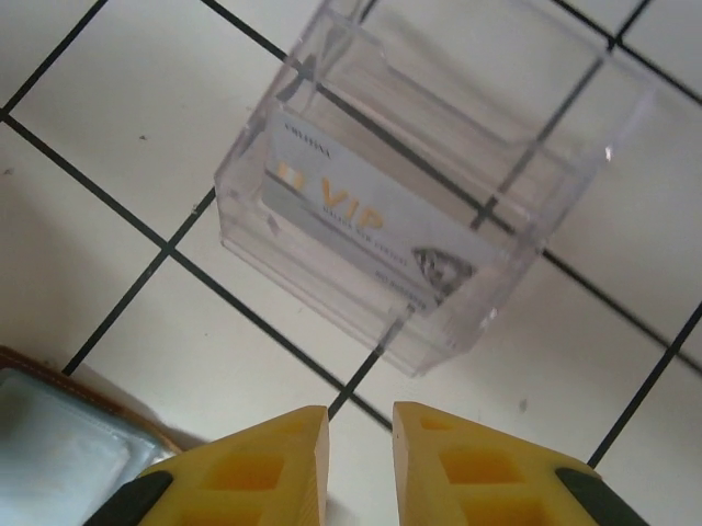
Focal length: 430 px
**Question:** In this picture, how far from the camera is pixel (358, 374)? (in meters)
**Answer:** 0.184 m

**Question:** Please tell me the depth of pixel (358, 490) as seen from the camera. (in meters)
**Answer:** 0.180 m

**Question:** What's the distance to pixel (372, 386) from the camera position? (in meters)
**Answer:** 0.184 m

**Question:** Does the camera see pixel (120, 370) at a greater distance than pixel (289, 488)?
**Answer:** Yep

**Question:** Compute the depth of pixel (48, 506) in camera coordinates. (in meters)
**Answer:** 0.171 m

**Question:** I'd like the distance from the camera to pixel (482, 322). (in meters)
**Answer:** 0.186 m

